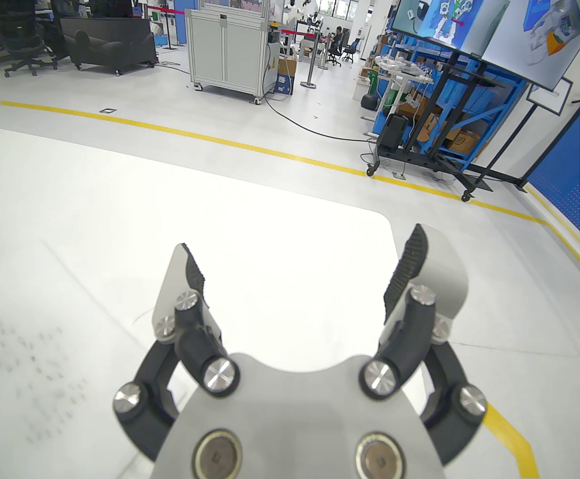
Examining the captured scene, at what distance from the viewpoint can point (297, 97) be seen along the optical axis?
10.832 feet

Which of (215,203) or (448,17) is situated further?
(448,17)

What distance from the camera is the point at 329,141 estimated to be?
93.76 inches

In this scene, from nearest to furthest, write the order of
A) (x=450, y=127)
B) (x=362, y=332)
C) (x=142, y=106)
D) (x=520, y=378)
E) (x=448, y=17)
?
(x=362, y=332)
(x=520, y=378)
(x=448, y=17)
(x=450, y=127)
(x=142, y=106)

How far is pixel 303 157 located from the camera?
80.00 inches

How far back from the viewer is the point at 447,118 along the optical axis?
7.038ft

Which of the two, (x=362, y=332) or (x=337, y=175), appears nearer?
(x=362, y=332)

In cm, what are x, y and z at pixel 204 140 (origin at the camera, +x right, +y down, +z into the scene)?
(-83.0, -80.7, 189.6)

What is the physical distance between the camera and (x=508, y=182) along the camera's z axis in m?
2.52

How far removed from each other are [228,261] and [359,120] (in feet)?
11.03

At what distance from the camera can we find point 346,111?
128.47 inches

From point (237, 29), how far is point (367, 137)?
1945 mm

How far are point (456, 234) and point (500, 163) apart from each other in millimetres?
1522

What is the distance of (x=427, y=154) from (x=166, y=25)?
5769 mm

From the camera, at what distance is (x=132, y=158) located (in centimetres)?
43.1

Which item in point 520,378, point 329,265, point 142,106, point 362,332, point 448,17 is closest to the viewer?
point 362,332

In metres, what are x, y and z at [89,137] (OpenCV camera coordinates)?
(-1.698, -0.752, 1.597)

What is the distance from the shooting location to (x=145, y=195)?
367 millimetres

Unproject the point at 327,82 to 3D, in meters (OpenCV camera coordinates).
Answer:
(0.638, -3.046, 4.377)

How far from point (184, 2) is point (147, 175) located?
692.8 centimetres

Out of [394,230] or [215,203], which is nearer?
[215,203]

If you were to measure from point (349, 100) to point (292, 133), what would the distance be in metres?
2.05

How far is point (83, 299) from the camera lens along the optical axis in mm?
234
